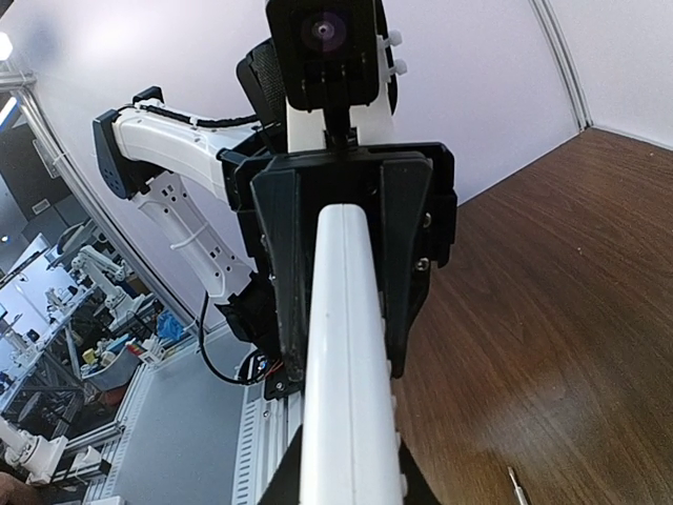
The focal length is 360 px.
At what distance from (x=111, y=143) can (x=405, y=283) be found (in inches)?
14.83

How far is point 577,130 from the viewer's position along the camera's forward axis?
67.0cm

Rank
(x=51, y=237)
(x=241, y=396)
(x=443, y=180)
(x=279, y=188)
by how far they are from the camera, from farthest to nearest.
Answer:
1. (x=51, y=237)
2. (x=241, y=396)
3. (x=443, y=180)
4. (x=279, y=188)

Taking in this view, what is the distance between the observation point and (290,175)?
13.6 cm

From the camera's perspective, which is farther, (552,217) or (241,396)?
(241,396)

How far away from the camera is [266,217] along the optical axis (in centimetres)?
12.4

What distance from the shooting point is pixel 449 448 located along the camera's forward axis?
11.82 inches

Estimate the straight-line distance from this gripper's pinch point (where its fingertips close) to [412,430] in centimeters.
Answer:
29.2

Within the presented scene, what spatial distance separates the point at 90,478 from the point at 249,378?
0.470 meters

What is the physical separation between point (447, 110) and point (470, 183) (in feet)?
0.519

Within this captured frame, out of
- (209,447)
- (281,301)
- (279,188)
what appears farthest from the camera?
(209,447)

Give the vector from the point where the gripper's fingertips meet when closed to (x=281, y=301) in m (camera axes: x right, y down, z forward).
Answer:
(-0.019, -0.039, 0.012)

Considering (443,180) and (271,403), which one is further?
(271,403)

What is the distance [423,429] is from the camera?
1.098 ft

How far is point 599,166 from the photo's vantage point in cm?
49.2

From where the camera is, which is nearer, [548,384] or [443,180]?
[443,180]

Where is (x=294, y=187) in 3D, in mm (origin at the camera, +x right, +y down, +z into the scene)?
(-17, -23, 131)

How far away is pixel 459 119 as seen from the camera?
640 mm

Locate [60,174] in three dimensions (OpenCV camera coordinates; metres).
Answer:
(-0.596, -0.162, 0.582)

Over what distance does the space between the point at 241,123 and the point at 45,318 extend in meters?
3.862

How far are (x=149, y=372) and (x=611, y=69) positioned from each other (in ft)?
4.066

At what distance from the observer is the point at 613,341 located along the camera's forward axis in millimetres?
278

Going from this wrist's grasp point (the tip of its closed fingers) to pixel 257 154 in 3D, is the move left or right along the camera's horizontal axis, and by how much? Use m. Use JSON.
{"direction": "left", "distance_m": 0.070}

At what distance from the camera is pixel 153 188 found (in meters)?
0.396

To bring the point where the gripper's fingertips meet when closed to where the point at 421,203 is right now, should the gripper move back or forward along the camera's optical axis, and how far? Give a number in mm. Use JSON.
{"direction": "forward", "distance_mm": 31}

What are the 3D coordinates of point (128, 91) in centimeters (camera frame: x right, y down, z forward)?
(-40.3, -30.2, 54.8)

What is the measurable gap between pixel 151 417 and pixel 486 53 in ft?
3.290
